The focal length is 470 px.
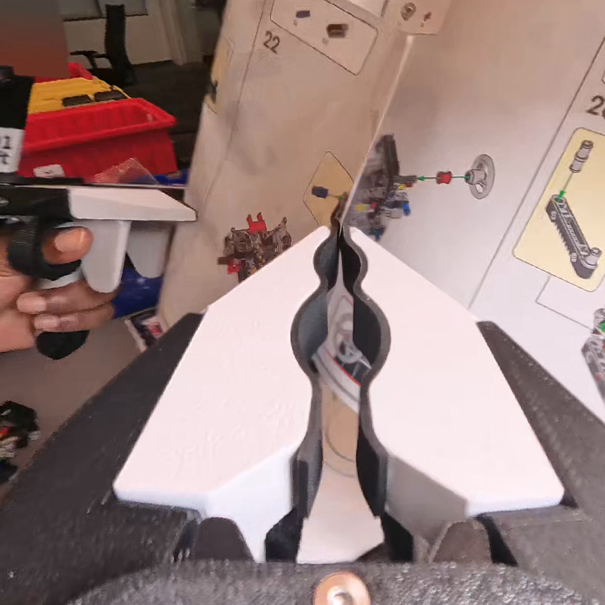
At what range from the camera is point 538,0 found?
16.3 cm

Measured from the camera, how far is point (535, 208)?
0.171 metres

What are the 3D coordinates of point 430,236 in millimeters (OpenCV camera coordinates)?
(56, -30, 200)

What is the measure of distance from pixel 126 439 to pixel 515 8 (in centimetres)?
19.7

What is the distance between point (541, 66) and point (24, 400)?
1.762 ft

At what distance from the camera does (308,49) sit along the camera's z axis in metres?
0.217

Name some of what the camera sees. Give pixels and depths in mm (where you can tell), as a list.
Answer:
- red bin (97, 128)
- booklet page (575, 195): 162 mm

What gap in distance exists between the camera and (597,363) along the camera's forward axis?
0.170 metres

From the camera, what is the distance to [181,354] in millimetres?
89

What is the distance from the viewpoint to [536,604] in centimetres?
5.0

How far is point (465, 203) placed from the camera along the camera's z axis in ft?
0.615

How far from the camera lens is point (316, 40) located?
0.704 feet

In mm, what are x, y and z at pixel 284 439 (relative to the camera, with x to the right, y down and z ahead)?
(-2, 20, 73)
